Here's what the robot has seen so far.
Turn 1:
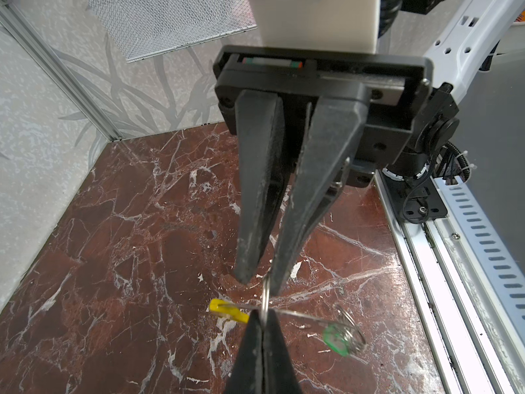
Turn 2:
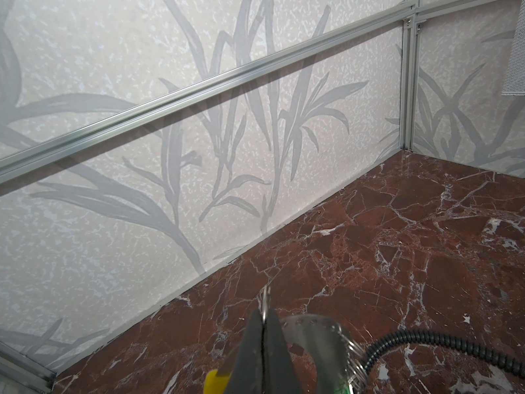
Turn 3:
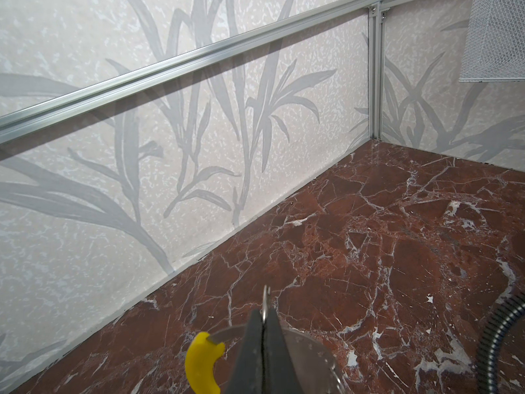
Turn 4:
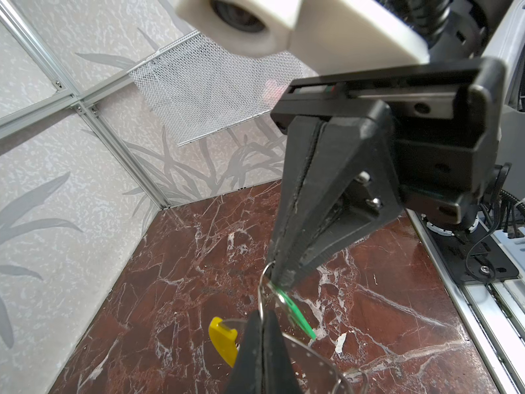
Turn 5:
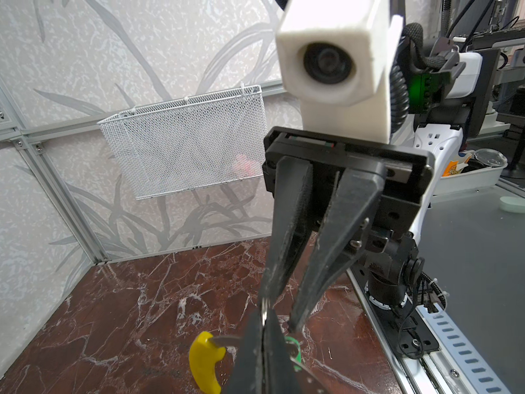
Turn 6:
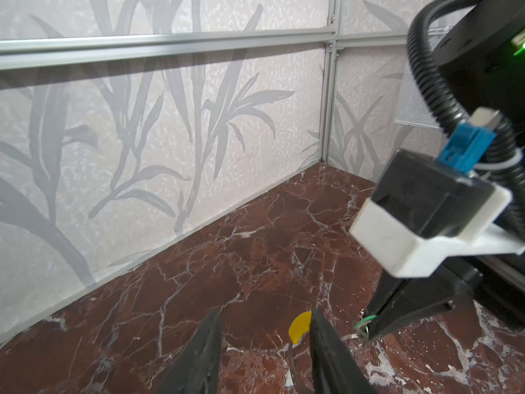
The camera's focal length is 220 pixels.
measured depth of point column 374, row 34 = 60.1 cm
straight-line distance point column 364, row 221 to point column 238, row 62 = 54.5 cm
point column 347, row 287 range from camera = 42.0 cm
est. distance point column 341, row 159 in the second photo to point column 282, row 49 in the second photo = 36.4 cm
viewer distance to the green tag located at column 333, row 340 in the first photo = 27.4 cm
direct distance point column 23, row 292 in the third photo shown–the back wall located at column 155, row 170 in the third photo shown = 32.0 cm
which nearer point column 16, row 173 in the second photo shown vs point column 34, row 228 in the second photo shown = point column 16, row 173 in the second photo shown
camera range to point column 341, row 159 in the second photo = 71.4 cm
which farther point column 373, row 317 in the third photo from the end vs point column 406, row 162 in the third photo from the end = point column 373, row 317 in the third photo from the end
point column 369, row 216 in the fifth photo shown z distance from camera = 12.2 cm
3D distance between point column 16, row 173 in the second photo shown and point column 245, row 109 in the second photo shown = 41.9 cm
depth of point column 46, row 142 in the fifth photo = 57.7 cm
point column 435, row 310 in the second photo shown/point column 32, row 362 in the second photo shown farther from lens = point column 32, row 362 in the second photo shown
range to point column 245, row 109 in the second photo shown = 52.3 cm
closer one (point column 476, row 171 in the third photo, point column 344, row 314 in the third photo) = point column 344, row 314 in the third photo
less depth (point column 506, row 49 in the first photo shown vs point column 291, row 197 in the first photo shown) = point column 291, row 197 in the first photo shown
